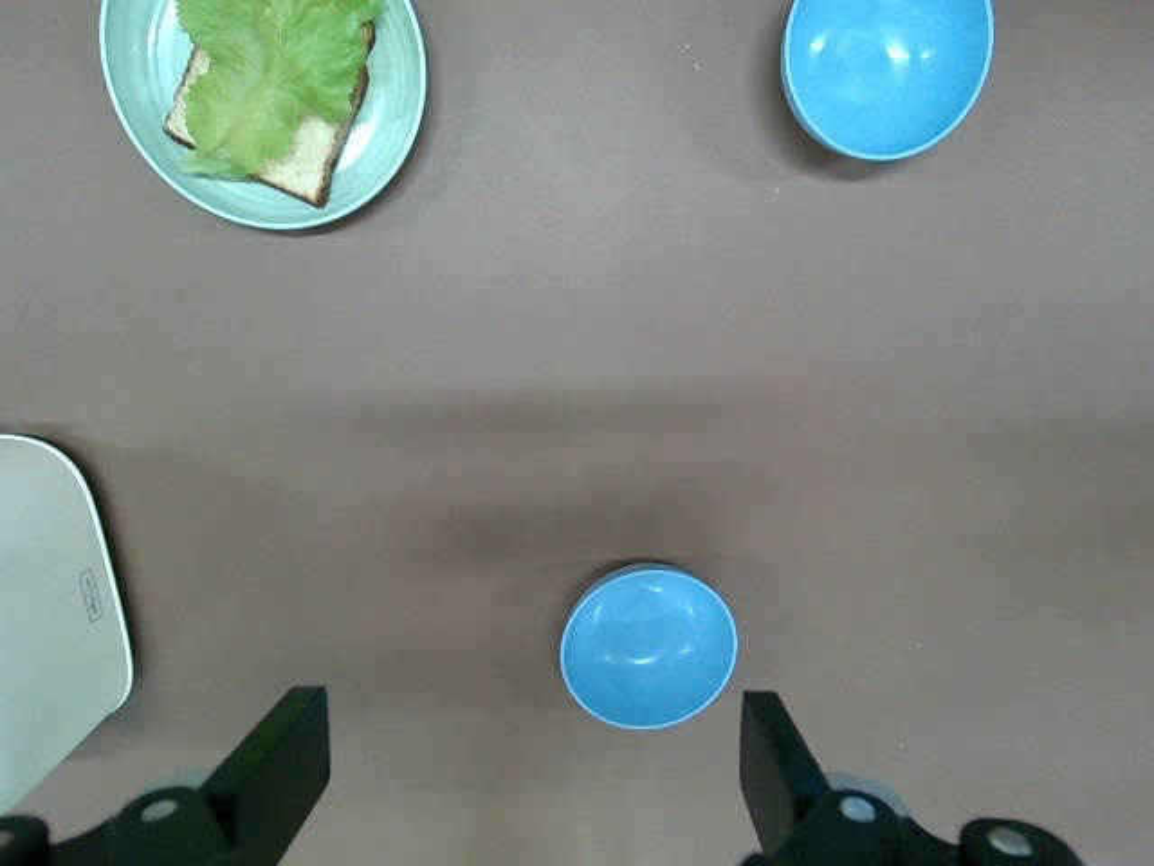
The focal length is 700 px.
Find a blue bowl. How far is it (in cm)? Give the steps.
Pixel: (651, 635)
Opposite edges: (573, 611), (723, 686)
Size in pixels = √((723 − 573)² + (686 − 611)²) = 168 px
True size ≈ 12.8 cm
Depth = focal length × true size ÷ size in pixels = 700 × 12.8 ÷ 168 = 53.3 cm
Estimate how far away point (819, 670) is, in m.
0.59
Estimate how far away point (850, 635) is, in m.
0.59
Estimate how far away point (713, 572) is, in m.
0.57
